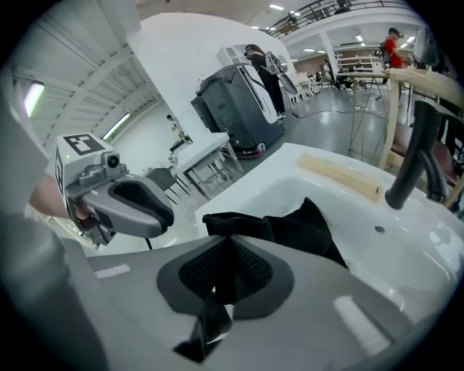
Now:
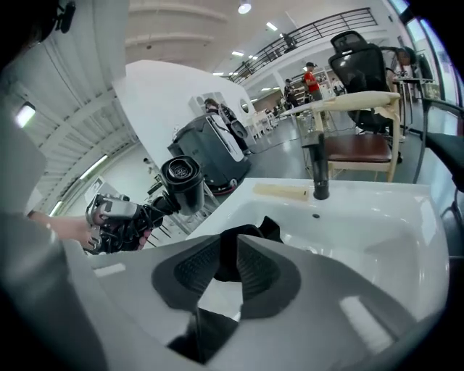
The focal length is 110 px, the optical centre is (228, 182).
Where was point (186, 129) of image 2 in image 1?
[213, 78]
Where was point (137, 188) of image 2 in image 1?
[160, 145]
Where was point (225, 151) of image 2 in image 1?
[257, 108]
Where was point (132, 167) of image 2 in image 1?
[155, 125]
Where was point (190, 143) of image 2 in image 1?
[216, 95]
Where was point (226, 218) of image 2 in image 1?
[254, 194]
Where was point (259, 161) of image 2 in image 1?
[293, 129]
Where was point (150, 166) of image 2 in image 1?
[174, 123]
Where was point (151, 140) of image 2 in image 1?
[172, 93]
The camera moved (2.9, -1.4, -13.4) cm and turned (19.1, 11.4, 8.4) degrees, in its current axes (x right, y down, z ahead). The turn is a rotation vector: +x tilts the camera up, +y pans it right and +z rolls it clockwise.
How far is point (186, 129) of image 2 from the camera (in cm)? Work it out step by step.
Same point in image 1: (213, 78)
Lens distortion: too large to triangulate
Estimated depth ≈ 118.6 cm
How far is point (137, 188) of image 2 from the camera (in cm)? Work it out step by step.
Same point in image 1: (160, 145)
Lens distortion: too large to triangulate
Estimated depth ≈ 362.6 cm
